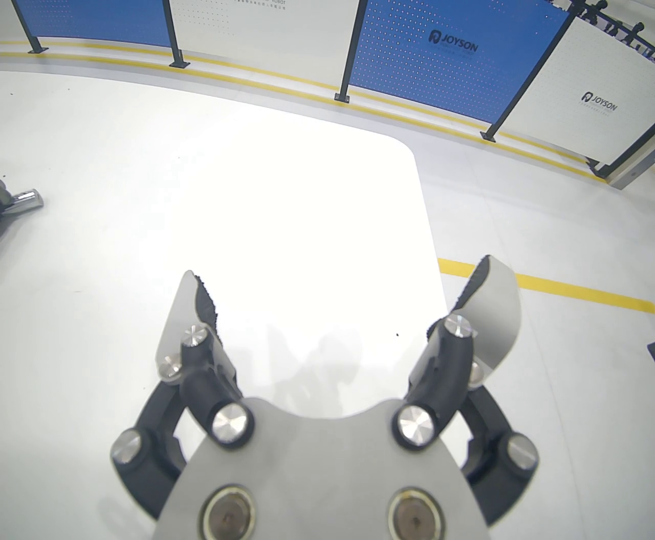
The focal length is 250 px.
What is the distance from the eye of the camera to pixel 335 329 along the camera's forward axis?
0.219m

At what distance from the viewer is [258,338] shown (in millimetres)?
203

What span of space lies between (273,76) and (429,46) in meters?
1.296

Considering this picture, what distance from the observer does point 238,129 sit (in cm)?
35.8

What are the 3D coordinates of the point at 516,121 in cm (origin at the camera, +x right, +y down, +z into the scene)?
(170.2, -123.7, 209.4)

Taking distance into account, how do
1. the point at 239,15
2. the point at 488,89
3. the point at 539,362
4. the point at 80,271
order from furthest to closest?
the point at 488,89 → the point at 239,15 → the point at 539,362 → the point at 80,271

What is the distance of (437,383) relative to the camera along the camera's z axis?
68mm

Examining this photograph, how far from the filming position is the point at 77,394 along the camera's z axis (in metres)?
0.157

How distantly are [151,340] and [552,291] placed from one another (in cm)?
175.8

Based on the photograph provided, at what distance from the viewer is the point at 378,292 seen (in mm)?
249

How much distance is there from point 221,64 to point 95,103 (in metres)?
2.367

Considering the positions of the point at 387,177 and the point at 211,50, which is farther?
the point at 211,50

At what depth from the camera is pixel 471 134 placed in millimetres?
2197

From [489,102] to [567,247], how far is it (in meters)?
1.385

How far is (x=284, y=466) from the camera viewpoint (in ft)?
0.167

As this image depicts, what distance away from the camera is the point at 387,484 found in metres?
0.048

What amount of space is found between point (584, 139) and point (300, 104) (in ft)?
8.534

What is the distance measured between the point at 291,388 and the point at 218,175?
0.838ft

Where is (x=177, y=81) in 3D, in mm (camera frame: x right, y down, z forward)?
(-1188, -1421, 1854)

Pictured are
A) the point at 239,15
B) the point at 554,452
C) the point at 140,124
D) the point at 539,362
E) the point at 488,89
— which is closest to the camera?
the point at 140,124

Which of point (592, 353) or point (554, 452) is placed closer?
point (554, 452)

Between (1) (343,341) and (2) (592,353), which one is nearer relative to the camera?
(1) (343,341)

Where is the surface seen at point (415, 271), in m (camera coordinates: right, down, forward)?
(0.098, 0.014, 0.271)
